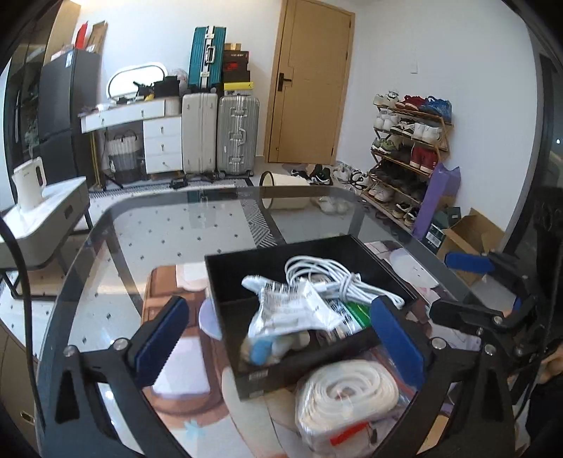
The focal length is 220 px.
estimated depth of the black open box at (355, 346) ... 158 millimetres
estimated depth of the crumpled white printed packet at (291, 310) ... 161 millimetres
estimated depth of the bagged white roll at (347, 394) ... 121 millimetres
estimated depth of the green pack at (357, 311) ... 200 millimetres
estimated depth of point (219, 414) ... 130 millimetres
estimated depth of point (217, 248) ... 330 millimetres
